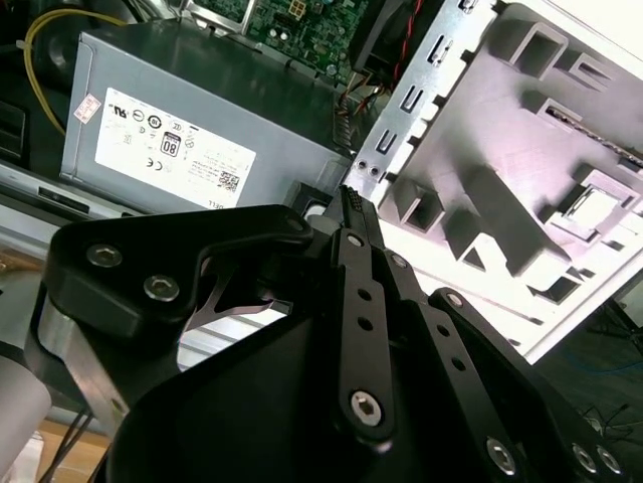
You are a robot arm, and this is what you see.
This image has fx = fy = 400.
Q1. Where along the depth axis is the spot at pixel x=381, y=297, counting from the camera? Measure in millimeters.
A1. 99

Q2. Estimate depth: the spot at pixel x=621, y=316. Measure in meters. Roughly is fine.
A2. 1.21

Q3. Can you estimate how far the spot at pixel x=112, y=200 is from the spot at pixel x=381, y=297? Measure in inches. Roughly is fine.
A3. 7

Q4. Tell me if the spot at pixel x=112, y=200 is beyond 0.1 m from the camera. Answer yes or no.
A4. yes

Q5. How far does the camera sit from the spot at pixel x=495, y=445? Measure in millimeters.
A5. 67

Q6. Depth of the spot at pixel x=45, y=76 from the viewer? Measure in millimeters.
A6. 330

